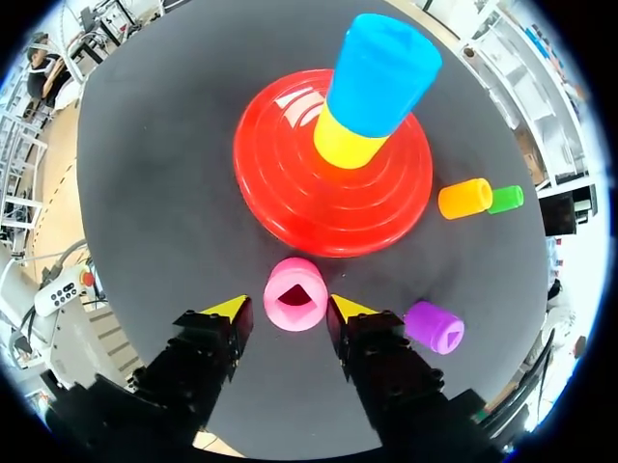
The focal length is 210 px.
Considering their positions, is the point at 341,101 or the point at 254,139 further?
the point at 254,139

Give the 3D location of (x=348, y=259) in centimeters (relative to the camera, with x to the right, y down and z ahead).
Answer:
(4.1, 2.8, 15.6)

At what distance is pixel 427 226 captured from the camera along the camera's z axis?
160 millimetres

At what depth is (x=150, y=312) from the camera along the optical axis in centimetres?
14.9

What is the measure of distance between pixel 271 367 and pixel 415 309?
139 mm

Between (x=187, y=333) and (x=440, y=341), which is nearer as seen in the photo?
(x=187, y=333)

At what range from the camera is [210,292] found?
15.2 cm

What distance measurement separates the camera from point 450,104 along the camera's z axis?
0.562 ft

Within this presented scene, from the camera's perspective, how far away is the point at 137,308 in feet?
0.49

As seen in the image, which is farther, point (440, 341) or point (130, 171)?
point (130, 171)

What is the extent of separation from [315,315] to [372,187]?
94mm

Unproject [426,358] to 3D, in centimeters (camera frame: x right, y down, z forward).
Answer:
(14.0, 14.4, 15.1)

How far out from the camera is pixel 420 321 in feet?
0.44

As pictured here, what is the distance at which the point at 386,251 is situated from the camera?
0.16 metres

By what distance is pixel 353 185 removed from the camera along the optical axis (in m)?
0.14

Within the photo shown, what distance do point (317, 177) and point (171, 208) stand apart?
4.99 inches

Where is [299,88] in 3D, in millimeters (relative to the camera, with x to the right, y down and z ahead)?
(3, -114, 142)

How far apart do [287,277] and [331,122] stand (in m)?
0.09

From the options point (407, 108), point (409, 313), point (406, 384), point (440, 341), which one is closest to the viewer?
point (406, 384)

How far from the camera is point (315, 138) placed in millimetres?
133

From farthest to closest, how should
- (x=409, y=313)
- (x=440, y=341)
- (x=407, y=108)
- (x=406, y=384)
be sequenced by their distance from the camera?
(x=409, y=313) → (x=440, y=341) → (x=407, y=108) → (x=406, y=384)

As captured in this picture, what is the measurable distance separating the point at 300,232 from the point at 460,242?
6.56 inches

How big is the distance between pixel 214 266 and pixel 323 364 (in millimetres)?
127
